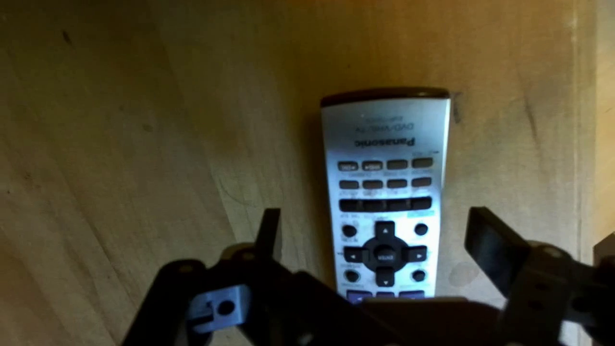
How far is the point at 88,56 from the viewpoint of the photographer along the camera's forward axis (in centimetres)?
17.7

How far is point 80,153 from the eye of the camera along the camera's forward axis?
20.1cm

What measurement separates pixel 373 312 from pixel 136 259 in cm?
19.0

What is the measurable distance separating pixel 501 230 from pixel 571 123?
0.237 ft

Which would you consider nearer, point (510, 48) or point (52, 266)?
point (510, 48)

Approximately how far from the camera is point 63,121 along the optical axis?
194 mm

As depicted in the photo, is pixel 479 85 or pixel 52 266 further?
pixel 52 266

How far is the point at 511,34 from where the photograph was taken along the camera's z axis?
152 millimetres

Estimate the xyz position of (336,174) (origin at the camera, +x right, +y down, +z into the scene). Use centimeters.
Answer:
(1.2, 0.0, 16.1)

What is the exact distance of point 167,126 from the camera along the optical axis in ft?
0.614

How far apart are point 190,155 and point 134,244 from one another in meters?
0.077

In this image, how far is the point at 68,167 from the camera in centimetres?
20.6

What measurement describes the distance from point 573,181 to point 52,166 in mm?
284

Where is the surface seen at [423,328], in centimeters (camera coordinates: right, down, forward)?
(2.7, 3.7, 8.6)

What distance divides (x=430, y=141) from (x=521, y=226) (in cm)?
8.3

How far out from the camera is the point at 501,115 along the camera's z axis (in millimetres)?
165

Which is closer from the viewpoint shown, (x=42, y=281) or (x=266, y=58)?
(x=266, y=58)

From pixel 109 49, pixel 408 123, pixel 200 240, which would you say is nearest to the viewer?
pixel 408 123

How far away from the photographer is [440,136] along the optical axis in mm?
147

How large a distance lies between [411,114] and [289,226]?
0.316 ft

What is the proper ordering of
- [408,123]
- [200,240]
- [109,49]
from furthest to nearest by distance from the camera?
[200,240] > [109,49] > [408,123]

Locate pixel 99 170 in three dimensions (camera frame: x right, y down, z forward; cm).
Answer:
(-12.2, -0.3, 20.4)

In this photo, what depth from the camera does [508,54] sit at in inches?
6.09
